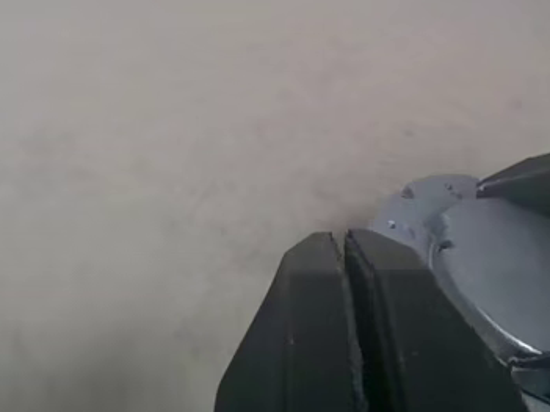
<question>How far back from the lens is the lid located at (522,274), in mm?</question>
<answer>170 millimeters from the camera.</answer>
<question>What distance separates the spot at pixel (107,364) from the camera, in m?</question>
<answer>Around 0.150 meters.</answer>
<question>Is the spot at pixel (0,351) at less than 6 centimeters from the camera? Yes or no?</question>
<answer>No</answer>
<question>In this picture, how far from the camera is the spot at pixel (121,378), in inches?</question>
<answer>Approximately 5.8 inches.</answer>
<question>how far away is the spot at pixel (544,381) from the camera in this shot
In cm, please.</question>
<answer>I'd say 14.3 centimeters.</answer>
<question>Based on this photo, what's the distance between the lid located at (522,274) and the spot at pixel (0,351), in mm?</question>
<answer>Just about 135 millimeters.</answer>
